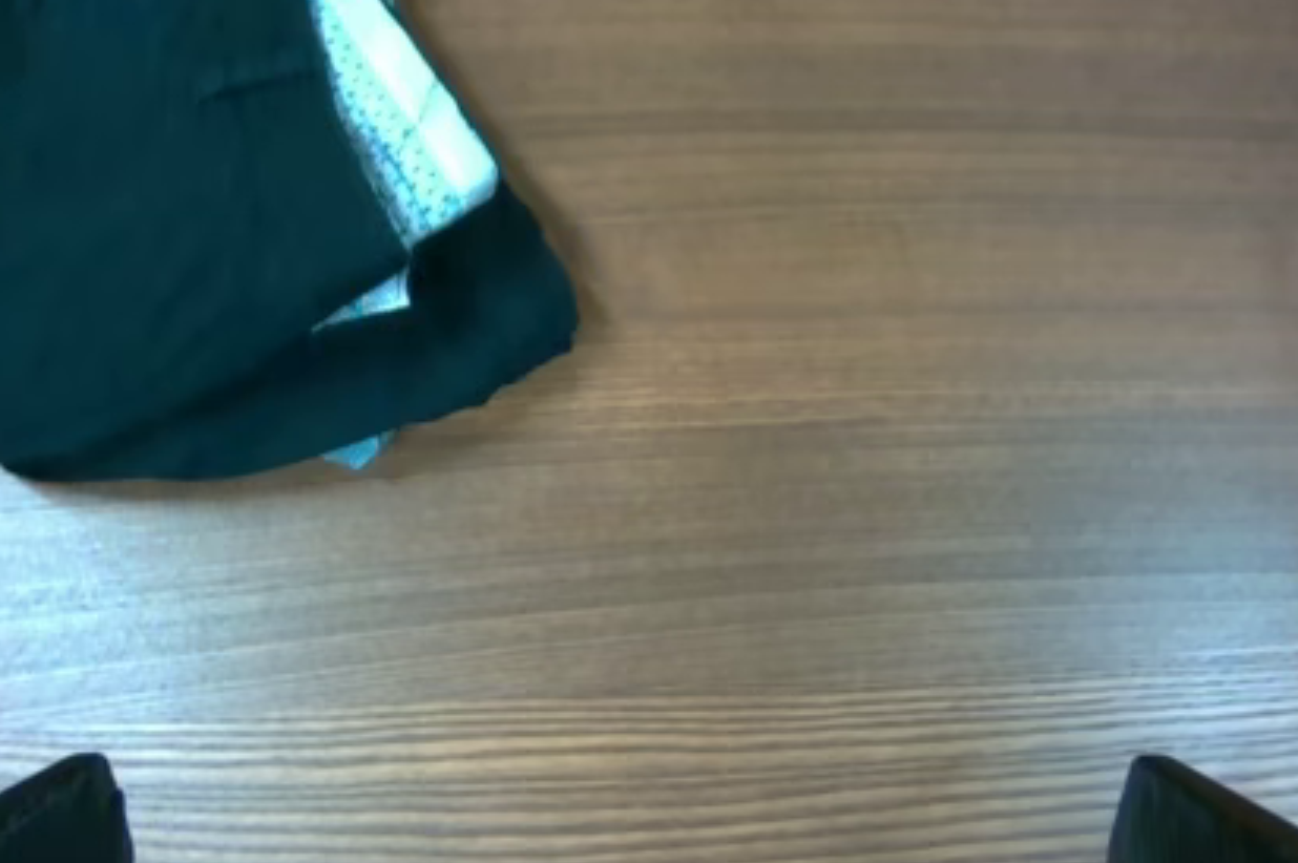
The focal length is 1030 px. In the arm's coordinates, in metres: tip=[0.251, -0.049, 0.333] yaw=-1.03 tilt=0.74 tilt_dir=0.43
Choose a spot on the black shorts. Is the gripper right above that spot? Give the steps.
Black shorts: at (96, 165)
Spot straight below the gripper: (540, 750)
Error right in the picture ≈ -0.167 m
Error up in the picture ≈ 0.200 m
Picture right, in the arm's axes = (cos(yaw), sin(yaw)) = (cos(-1.03), sin(-1.03)) = (0.515, -0.857)
Picture up, in the arm's axes = (-sin(yaw), cos(yaw)) = (0.857, 0.515)
Move = error right · picture right + error up · picture up = -0.167 · (0.515, -0.857) + 0.200 · (0.857, 0.515) = (0.085, 0.246) m
Goal = tip + move = (0.251, -0.049) + (0.085, 0.246) = (0.336, 0.197) m
Length of the move = √(0.085² + 0.246²) = 0.260 m
Lined up (within 0.02 m)? 0.260 ≥ 0.02, so no
